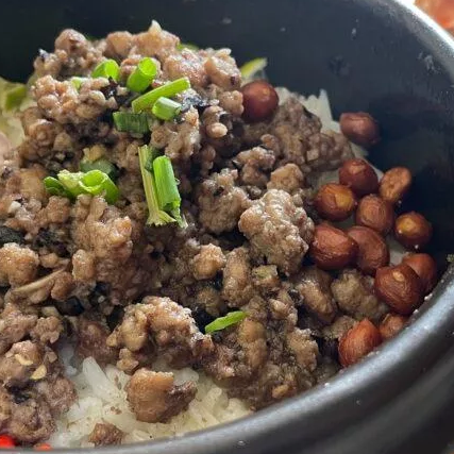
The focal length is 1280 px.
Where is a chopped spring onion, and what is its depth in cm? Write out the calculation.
Pixel: (158, 188)
Opposite edges: (147, 145), (169, 223)
Apparent span = sqrt((169 - 147)^2 + (223 - 145)^2) = 81 px
Actual span: about 2.0 cm
Depth = focal length * actual span / apparent span = 1280 * 2.0 / 81 = 31.6 cm
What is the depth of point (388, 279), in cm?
31.6
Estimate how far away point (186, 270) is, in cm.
31.7
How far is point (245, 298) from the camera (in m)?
0.312
